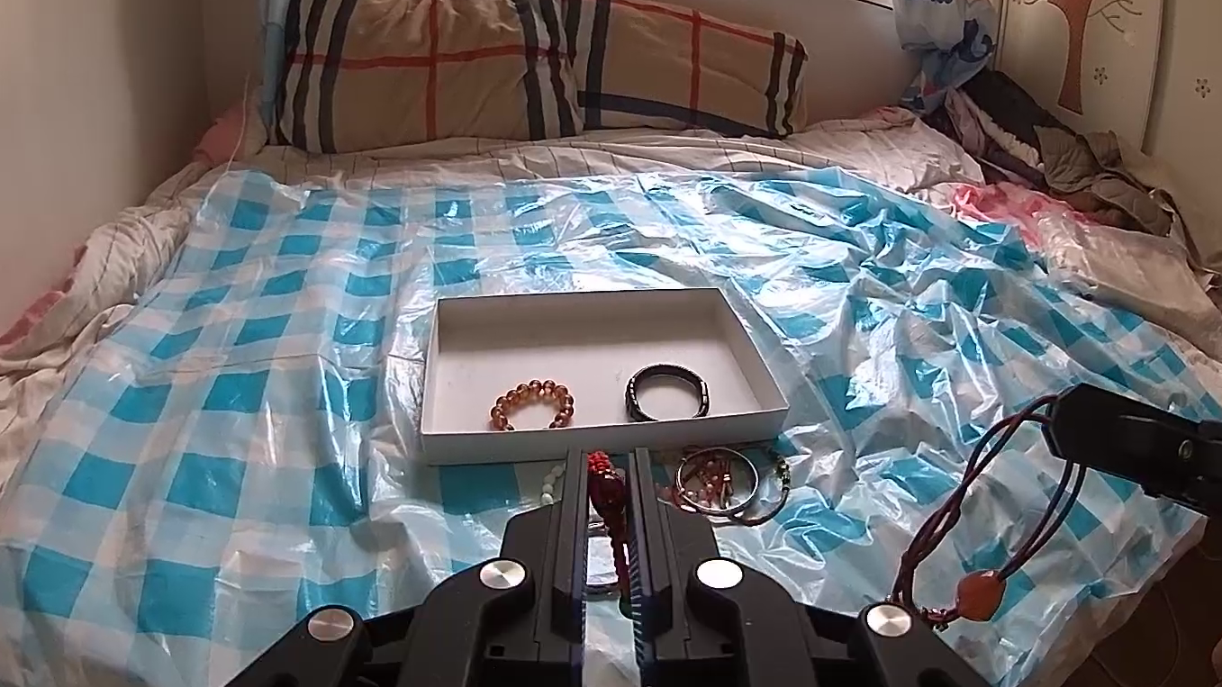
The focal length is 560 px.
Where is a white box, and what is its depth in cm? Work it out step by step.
Position in the image: (589, 343)
Endpoints: (424, 382), (766, 367)
Apparent size = √((766 - 424)² + (382 - 367)²) = 342 px
Physical size ≈ 30.6 cm
Distance = focal length · physical size / apparent size = 560 · 30.6 / 342 = 50.1 cm
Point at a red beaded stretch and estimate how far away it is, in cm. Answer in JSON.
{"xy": [529, 392], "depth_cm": 47.1}
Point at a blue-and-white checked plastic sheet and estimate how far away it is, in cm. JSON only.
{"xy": [229, 473], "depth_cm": 34.3}
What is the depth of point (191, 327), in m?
0.50
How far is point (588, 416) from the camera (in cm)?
45.8
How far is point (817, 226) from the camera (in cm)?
79.6
